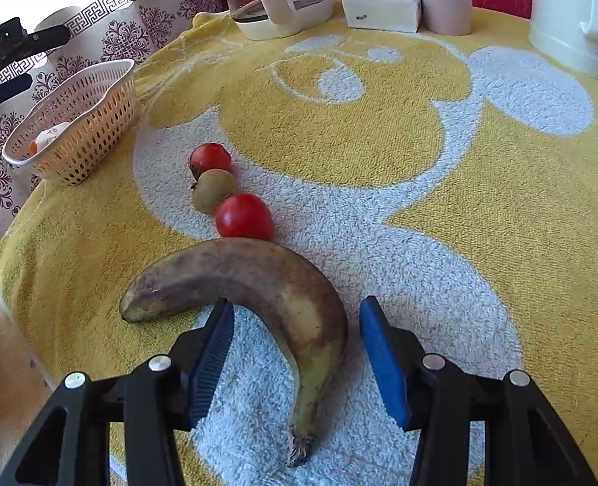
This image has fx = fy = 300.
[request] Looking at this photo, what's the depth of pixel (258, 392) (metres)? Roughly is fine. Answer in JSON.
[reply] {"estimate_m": 0.12}
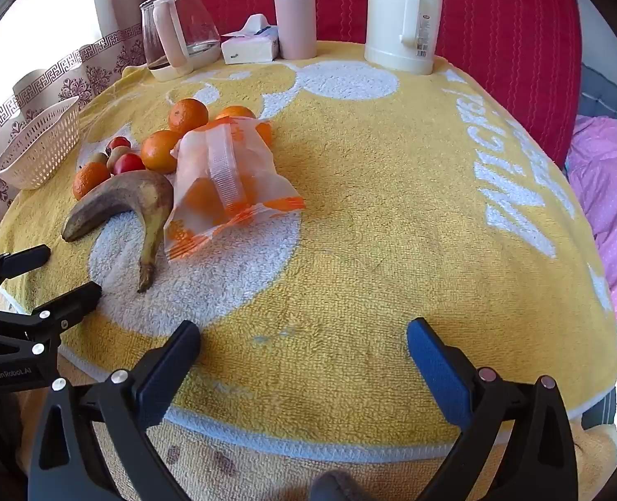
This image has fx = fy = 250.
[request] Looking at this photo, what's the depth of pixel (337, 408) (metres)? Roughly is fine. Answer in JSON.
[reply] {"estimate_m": 0.09}
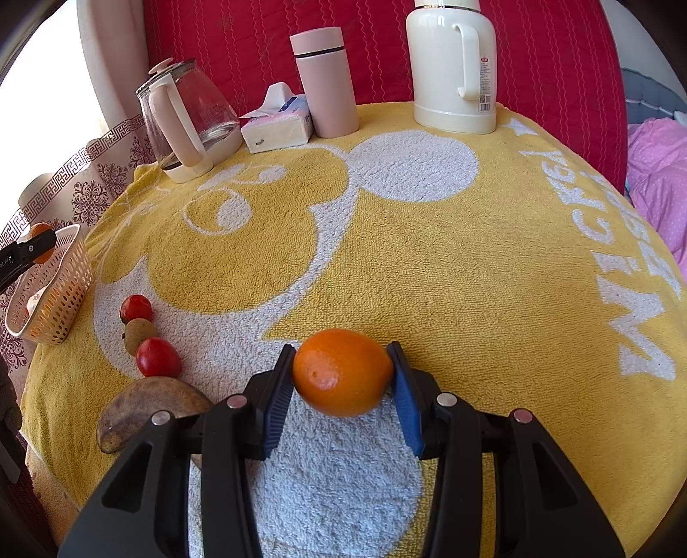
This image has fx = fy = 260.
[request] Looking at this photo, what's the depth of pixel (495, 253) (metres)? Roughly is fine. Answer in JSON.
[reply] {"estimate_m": 0.15}
